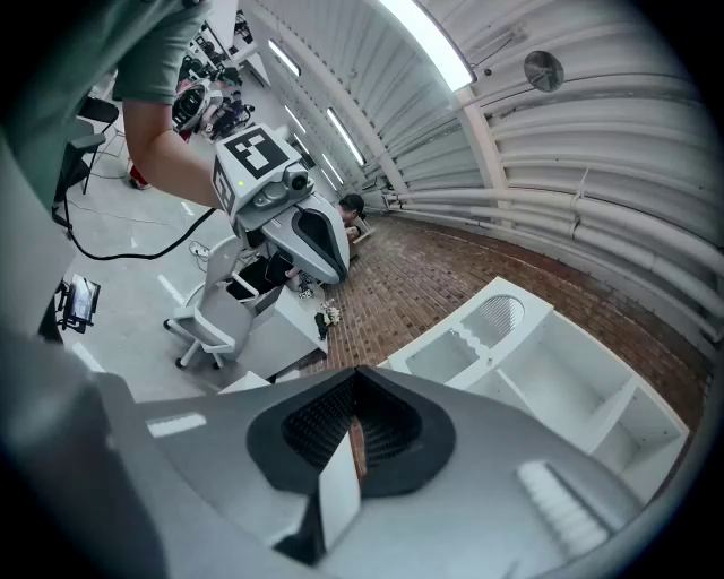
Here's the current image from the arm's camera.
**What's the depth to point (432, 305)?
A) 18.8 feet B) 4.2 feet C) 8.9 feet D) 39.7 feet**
B) 4.2 feet

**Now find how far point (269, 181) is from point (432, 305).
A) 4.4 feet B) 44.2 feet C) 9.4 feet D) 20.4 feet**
A) 4.4 feet

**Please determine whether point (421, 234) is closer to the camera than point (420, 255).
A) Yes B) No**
B) No

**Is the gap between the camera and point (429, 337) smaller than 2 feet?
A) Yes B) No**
B) No

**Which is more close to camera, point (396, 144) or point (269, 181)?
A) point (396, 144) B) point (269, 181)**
B) point (269, 181)

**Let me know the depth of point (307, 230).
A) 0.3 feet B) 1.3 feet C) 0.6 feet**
C) 0.6 feet

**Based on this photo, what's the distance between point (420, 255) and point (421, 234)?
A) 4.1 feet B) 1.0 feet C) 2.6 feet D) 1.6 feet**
D) 1.6 feet

